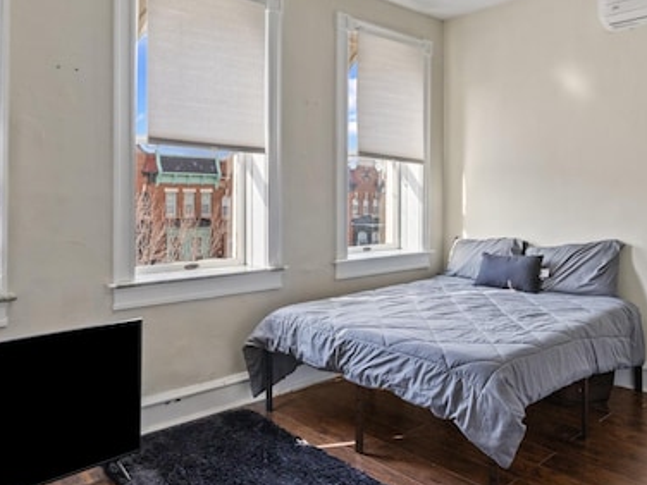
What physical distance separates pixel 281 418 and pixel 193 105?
1.79 m

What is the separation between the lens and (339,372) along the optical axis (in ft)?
8.88

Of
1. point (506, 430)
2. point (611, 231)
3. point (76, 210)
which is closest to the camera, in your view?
point (506, 430)

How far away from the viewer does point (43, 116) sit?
2.49m

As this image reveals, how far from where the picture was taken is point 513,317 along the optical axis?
3006 millimetres

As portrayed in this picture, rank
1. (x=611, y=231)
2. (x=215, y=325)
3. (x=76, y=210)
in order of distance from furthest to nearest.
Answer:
(x=611, y=231) > (x=215, y=325) > (x=76, y=210)

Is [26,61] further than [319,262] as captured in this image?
No

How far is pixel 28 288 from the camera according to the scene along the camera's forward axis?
8.19ft

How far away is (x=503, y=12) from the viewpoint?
419 cm

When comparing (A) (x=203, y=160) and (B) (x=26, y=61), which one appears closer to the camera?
(B) (x=26, y=61)

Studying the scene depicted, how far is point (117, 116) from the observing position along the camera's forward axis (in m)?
2.71

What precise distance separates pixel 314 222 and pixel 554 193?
1764 millimetres

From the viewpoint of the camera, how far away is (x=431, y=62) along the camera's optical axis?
4.47 meters

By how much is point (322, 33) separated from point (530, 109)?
1.66 metres

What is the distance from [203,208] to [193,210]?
0.23ft

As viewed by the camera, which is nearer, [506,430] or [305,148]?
[506,430]

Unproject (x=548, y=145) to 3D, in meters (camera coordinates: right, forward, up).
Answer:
(1.62, 4.02, 0.71)

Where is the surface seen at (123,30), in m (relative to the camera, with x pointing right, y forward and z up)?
(-1.01, 2.69, 1.07)

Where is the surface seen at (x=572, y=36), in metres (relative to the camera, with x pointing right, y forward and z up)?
(1.73, 3.82, 1.44)

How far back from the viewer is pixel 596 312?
314 centimetres

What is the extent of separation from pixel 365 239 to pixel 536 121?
1526 mm

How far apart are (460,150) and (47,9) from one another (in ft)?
10.5

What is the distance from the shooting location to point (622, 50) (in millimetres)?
3609
